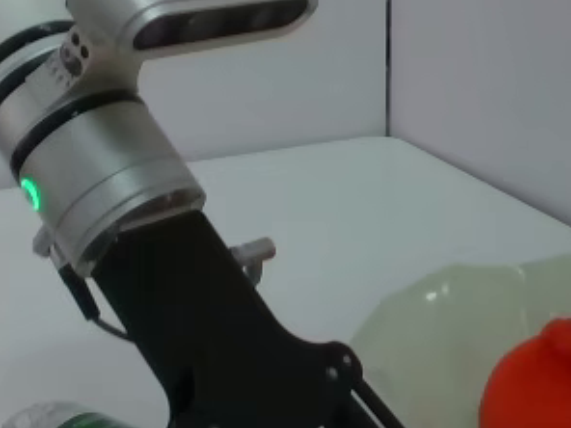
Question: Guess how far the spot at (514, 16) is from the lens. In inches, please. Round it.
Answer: About 34 inches from the camera.

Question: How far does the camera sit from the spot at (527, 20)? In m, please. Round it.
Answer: Roughly 0.84 meters.

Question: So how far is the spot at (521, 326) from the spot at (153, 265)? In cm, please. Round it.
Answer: The distance is about 28 centimeters.

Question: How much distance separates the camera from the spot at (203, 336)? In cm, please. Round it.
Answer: Maybe 37 centimeters.

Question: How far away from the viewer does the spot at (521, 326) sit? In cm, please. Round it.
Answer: Estimated at 61 centimeters.

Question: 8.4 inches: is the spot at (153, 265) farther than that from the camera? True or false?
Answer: True.

